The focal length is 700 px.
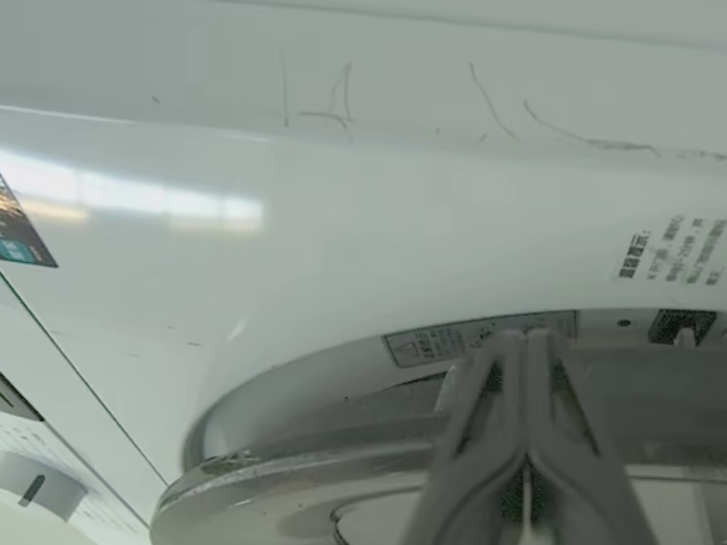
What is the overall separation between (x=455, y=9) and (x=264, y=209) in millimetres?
77

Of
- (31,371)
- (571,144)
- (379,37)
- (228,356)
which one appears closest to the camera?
(571,144)

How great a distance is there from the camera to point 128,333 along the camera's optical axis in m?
0.263

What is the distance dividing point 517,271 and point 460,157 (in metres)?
0.047

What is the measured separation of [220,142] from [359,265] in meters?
0.054

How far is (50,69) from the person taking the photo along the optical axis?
7.52 inches

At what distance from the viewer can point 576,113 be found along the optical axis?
172mm

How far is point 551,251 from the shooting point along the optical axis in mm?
196

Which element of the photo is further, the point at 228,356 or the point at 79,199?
the point at 228,356

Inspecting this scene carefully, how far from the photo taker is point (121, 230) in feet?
0.711

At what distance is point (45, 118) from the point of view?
7.38 inches

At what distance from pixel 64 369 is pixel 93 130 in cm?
14.0

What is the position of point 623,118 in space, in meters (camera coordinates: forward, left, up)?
(0.171, -0.066, 0.040)

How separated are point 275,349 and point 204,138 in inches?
3.83

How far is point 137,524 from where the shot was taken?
473mm

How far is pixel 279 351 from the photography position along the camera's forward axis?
0.851 ft

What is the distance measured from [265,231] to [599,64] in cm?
10.4

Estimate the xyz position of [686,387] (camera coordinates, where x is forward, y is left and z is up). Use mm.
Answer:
(194, -96, -35)

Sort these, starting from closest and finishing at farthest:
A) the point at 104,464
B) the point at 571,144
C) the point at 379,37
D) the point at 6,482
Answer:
the point at 571,144 → the point at 379,37 → the point at 104,464 → the point at 6,482

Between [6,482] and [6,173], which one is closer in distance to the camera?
[6,173]

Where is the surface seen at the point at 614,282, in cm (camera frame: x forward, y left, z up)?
(20.3, -7.6, -0.3)

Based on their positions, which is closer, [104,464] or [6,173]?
[6,173]

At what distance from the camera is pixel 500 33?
0.625 feet
